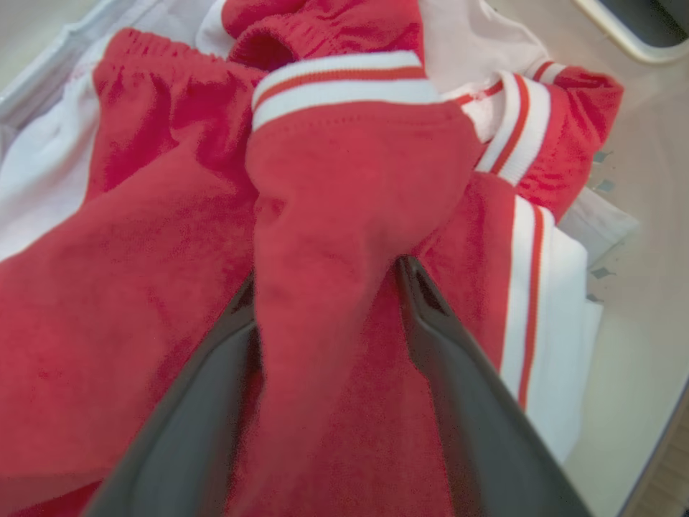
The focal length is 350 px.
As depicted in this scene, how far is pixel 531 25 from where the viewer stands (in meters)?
0.133

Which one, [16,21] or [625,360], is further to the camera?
[625,360]

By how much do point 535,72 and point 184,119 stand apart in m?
0.132

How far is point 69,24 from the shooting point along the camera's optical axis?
0.100 meters

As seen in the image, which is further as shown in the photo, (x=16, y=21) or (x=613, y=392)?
(x=613, y=392)

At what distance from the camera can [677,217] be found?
128mm

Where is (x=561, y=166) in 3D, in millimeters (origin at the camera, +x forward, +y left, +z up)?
(119, -74, 31)

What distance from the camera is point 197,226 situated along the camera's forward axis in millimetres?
97

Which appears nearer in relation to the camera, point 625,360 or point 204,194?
point 204,194

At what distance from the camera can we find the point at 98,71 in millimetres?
98

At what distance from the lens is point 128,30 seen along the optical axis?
102 millimetres

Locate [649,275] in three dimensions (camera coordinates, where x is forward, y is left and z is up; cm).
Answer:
(13.1, -11.4, -0.6)

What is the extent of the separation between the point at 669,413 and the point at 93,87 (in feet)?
0.660

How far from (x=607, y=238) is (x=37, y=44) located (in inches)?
8.76

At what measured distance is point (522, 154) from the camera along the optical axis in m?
0.116

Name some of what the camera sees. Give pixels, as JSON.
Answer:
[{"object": "red clothing", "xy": [156, 250]}]

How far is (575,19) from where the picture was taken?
122 mm

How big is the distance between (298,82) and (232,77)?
28mm
